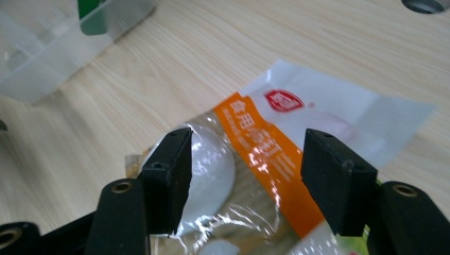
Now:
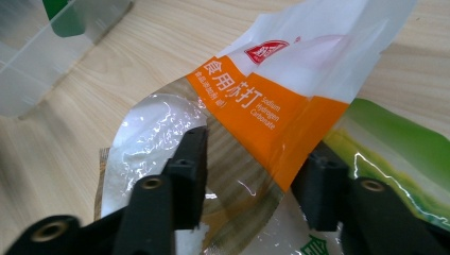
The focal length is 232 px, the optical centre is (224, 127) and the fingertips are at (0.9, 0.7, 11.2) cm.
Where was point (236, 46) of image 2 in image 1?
[256, 85]
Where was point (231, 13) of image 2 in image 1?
[252, 48]
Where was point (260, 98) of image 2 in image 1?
[280, 151]
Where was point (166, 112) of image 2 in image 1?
[197, 141]
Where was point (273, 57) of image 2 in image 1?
[291, 115]
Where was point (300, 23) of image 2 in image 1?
[315, 90]
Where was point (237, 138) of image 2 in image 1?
[259, 180]
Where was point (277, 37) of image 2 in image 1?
[293, 91]
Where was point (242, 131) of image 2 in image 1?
[263, 175]
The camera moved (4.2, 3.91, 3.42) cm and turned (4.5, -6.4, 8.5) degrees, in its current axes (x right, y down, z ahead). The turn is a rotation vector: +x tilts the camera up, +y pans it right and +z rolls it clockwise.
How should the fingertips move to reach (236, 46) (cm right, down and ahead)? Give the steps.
Match in image 1: (256, 85)
Lens distortion: small
With the camera's turn undone = (256, 85) rotated by (-4.5, 6.4, -8.5) degrees = (277, 97)
Parallax in y = 97 - 46 = 51 px
Pixels from centre = 97 - 127 = -30 px
Depth = (focal length * move down - pixels from centre * move ahead) / parallax = (232 * 3.91 - (-30) * 3.42) / 51 = (907.12 - (-102.6)) / 51 = 1009.72 / 51 = 19.8 cm
Right of the camera = (x - centre x) * depth / focal length = (236 - 224) * 19.8 / 232 = 1.0 cm
Down from the camera = (y - centre y) * depth / focal length = (46 - 127) * 19.8 / 232 = -6.9 cm
From the fingertips = (right, down, depth) - fingertips = (1.0, -6.9, 19.8) - (0.9, 0.7, 11.2) = (0.1, -7.6, 8.6) cm
Between the fingers? no
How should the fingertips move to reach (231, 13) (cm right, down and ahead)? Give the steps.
Match in image 1: (252, 48)
Lens distortion: small
With the camera's turn undone = (252, 48) rotated by (-4.5, 6.4, -8.5) degrees = (267, 62)
Parallax in y = 62 - 13 = 49 px
Pixels from centre = 62 - 127 = -65 px
Depth = (focal length * move down - pixels from centre * move ahead) / parallax = (232 * 3.91 - (-65) * 3.42) / 49 = (907.12 - (-222.3)) / 49 = 1129.42 / 49 = 23.0 cm
Right of the camera = (x - centre x) * depth / focal length = (231 - 224) * 23.0 / 232 = 0.7 cm
Down from the camera = (y - centre y) * depth / focal length = (13 - 127) * 23.0 / 232 = -11.3 cm
From the fingertips = (right, down, depth) - fingertips = (0.7, -11.3, 23.0) - (0.9, 0.7, 11.2) = (-0.2, -12.0, 11.8) cm
Between the fingers? no
